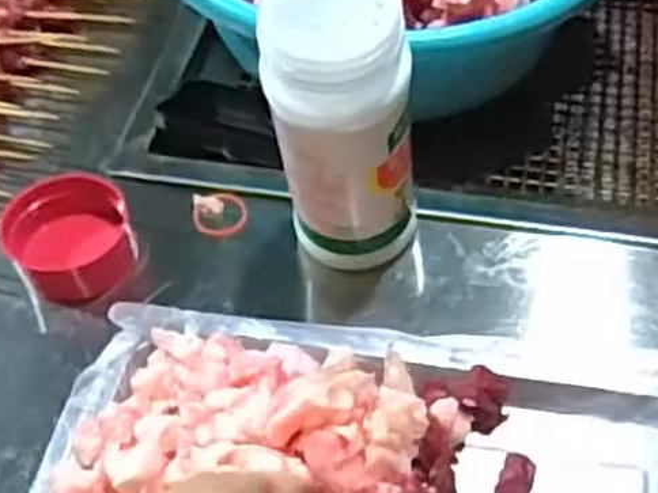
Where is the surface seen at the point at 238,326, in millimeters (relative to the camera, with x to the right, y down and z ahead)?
(-46, 41, 456)

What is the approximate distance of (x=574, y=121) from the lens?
71.2 centimetres

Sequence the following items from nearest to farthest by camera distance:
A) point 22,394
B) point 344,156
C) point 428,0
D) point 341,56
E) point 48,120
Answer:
point 341,56 → point 344,156 → point 22,394 → point 428,0 → point 48,120

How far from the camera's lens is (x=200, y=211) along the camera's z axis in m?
0.52

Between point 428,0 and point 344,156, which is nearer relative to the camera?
point 344,156

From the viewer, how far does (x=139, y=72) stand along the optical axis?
59.4 centimetres

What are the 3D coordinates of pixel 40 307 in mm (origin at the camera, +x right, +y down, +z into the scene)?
(-152, 33, 483)

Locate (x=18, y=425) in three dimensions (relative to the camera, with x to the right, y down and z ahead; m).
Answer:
(-0.151, 0.088, 0.443)

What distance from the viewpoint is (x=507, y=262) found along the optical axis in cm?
48.6

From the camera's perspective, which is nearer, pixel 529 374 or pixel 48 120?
pixel 529 374

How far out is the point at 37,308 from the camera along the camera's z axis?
483mm

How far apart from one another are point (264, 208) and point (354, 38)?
17.6cm

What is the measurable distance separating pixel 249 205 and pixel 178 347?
111mm

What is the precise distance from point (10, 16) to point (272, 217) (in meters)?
0.23

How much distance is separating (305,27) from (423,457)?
7.54 inches

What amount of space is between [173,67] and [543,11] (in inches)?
9.42

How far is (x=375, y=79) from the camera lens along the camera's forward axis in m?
0.37

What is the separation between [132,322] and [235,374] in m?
0.07

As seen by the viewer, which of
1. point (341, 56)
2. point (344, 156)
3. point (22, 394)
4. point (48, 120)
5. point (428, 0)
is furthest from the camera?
point (48, 120)

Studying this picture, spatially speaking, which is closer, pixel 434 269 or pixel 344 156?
pixel 344 156

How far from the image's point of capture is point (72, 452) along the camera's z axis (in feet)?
1.33

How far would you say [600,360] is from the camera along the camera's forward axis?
42.6cm

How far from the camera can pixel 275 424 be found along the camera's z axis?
378 millimetres
